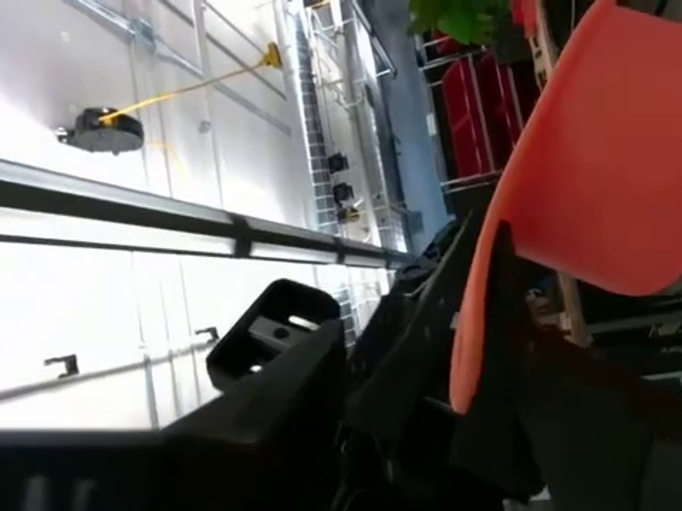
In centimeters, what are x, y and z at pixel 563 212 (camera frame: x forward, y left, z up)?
(12.2, -6.1, 1.2)

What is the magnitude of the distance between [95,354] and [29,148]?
96.0 centimetres

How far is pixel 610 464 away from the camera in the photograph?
62 millimetres

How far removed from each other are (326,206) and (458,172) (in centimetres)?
129.8

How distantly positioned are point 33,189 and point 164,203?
49.5 cm

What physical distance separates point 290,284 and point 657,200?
0.486 feet

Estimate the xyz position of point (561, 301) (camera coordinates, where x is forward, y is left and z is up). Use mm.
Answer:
(2343, -1173, -245)

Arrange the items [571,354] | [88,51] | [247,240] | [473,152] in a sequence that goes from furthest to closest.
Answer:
[473,152] > [88,51] > [247,240] > [571,354]

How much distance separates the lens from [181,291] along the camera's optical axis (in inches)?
111.34

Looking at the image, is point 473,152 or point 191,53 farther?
point 473,152

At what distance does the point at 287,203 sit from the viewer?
13.465 ft

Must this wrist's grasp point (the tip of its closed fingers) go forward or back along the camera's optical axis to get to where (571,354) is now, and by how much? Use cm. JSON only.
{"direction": "back", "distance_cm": 2.9}

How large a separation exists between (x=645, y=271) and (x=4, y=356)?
2290 mm

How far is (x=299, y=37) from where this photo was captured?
4.231m

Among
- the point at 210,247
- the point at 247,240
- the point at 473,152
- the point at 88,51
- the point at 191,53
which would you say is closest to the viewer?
the point at 210,247

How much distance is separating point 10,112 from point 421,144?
3.660 meters

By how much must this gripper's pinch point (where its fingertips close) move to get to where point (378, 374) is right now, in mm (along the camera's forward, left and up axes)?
(39, 8, -19)

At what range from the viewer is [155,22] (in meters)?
2.980

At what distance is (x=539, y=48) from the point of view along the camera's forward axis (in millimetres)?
2947

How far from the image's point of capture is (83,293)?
2243 millimetres

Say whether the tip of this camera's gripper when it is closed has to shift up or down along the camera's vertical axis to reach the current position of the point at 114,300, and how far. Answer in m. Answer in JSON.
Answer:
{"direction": "down", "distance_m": 0.205}

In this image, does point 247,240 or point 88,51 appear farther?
point 88,51

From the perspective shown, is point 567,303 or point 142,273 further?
point 142,273

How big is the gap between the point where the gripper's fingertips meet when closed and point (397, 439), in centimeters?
5.5

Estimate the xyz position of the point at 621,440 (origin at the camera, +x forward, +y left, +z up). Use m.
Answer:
(0.060, -0.039, -0.026)

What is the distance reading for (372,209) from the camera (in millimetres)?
4726

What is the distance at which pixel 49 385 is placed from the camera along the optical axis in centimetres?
204.2
